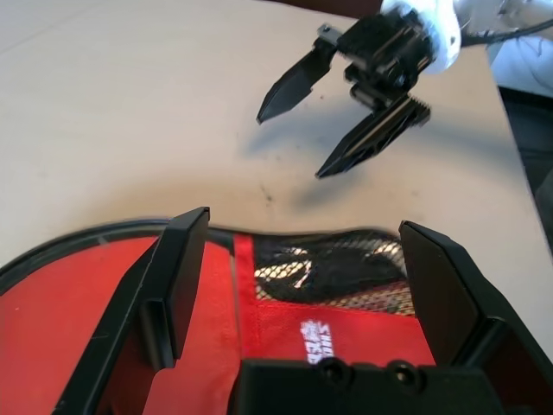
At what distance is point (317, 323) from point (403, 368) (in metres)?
0.134

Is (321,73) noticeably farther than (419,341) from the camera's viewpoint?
Yes

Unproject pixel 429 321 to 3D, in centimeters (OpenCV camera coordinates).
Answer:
(4.5, 3.3, 10.0)

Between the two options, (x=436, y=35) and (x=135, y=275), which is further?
(x=436, y=35)

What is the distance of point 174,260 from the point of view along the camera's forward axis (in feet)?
0.294

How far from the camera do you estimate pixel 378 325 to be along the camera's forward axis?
19.4cm

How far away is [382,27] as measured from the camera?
23.5 cm

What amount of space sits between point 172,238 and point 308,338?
117 millimetres

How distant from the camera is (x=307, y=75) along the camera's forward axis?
0.876ft

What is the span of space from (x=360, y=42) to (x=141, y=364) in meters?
0.238

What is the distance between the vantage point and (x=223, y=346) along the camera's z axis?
0.185m

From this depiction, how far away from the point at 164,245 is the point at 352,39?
0.705ft

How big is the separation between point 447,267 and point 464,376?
0.126 feet

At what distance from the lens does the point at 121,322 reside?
71 mm

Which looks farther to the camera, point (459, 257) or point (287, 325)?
point (287, 325)

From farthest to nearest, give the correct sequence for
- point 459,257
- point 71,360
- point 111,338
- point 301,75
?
point 301,75 > point 71,360 > point 459,257 > point 111,338

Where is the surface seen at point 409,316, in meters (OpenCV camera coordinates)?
(0.078, 0.063, 0.201)

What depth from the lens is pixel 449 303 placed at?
0.091 m

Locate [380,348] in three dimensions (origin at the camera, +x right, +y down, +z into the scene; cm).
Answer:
(5.7, 7.6, 18.7)

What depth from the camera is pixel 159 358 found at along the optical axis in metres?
0.086

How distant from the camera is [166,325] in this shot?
8.1 centimetres

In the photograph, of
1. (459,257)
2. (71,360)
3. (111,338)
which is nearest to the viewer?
(111,338)

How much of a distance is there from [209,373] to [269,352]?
3.3cm
